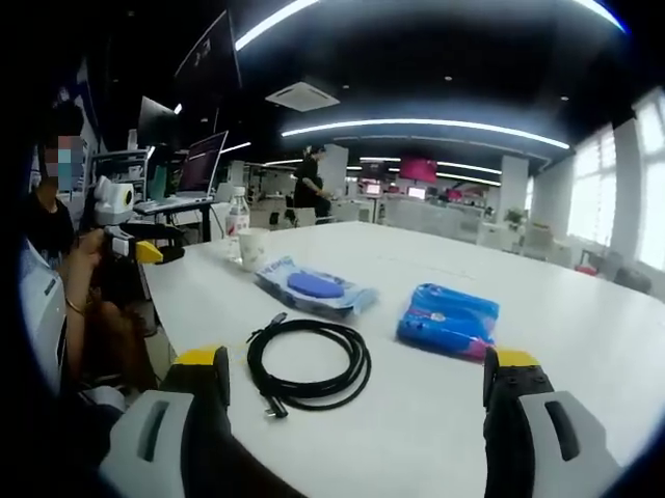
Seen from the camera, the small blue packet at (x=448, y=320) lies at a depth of 27 cm.
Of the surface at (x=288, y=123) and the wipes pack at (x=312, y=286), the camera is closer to the wipes pack at (x=312, y=286).
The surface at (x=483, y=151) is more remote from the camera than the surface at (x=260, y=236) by 405 cm.
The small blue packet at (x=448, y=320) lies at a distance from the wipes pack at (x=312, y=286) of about 22 cm.
